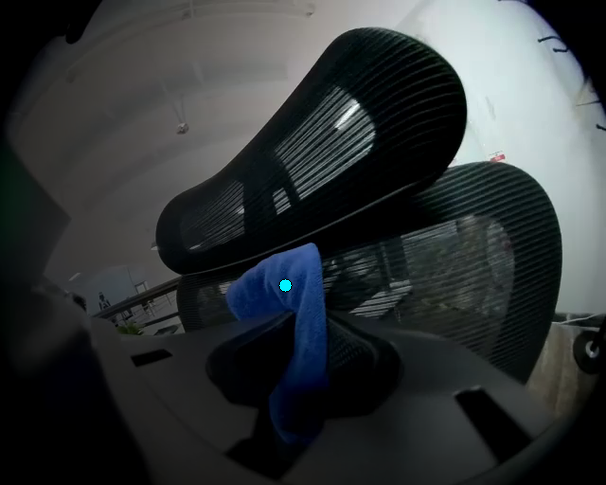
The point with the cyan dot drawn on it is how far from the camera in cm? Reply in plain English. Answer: Along the camera's viewing axis, the point with the cyan dot drawn on it is 9.6 cm out.
